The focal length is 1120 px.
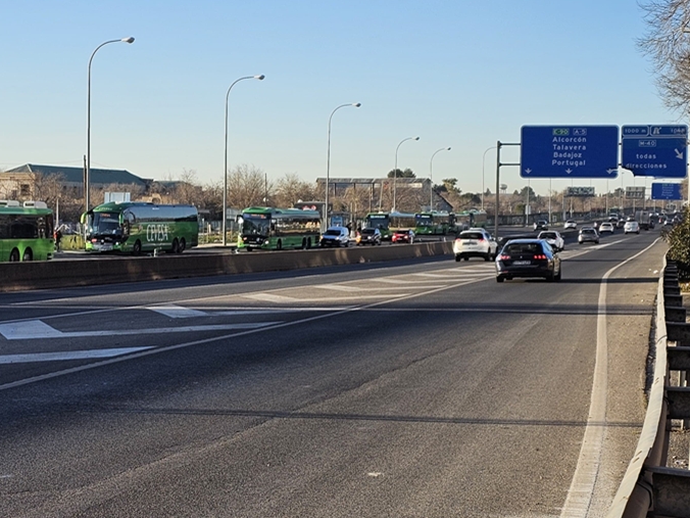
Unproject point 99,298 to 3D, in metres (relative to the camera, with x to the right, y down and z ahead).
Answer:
(-5.48, 0.89, 24.64)

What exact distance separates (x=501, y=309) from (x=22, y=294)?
11603mm

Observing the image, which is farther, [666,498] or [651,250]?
[651,250]

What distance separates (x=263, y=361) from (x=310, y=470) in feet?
19.7

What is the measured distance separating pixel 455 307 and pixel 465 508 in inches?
647

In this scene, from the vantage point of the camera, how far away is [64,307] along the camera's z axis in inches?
857

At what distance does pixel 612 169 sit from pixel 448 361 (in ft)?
137

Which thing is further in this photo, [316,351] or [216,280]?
[216,280]

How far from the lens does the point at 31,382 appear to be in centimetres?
1131

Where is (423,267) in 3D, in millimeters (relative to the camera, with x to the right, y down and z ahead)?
(3276, 346, 47725)

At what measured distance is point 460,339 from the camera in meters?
16.6

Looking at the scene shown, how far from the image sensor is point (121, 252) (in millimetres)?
58250

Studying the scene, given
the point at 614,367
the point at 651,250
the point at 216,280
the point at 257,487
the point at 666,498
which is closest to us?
the point at 666,498

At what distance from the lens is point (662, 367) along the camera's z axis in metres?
7.63

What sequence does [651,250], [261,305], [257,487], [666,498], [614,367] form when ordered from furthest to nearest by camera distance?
[651,250], [261,305], [614,367], [257,487], [666,498]

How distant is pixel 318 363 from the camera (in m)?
13.5

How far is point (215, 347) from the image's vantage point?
1484 cm

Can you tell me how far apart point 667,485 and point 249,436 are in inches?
197

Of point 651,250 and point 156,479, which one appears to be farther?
point 651,250

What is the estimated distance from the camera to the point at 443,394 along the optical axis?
11261 millimetres

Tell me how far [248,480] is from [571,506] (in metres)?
2.03

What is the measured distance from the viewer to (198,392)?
10932 millimetres

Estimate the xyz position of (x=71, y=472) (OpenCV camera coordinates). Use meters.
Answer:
(-1.81, 1.42, 7.30)
